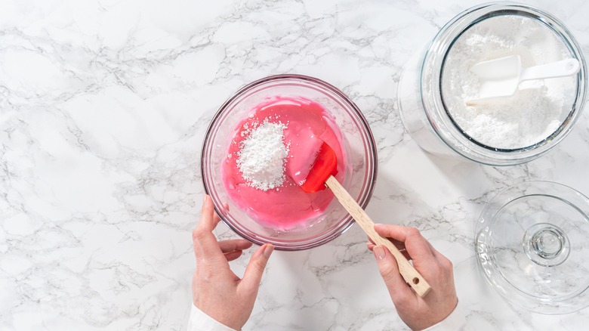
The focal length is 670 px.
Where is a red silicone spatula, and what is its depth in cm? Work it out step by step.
Location: (358, 213)
Endpoints: (316, 159), (426, 293)
Size in pixels = √((426 − 316)² + (293 − 159)²) = 173 px
Actual size ≈ 20.4 cm
Depth = focal length × actual size ÷ size in pixels = 670 × 20.4 ÷ 173 = 79.0 cm
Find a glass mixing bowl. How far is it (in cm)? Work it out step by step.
Location: (350, 144)
Endpoints: (202, 150), (376, 168)
Size in pixels = √((376 − 202)² + (168 − 150)²) = 175 px
Actual size ≈ 21.7 cm
Depth = focal length × actual size ÷ size in pixels = 670 × 21.7 ÷ 175 = 83.1 cm
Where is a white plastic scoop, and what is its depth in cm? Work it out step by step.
Location: (514, 75)
Endpoints: (466, 100), (578, 63)
Size in pixels = √((578 − 466)² + (100 − 63)²) = 118 px
Actual size ≈ 12.9 cm
Depth = focal length × actual size ÷ size in pixels = 670 × 12.9 ÷ 118 = 73.2 cm
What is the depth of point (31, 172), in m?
0.886
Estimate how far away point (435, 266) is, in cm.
76.8
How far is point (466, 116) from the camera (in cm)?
75.1
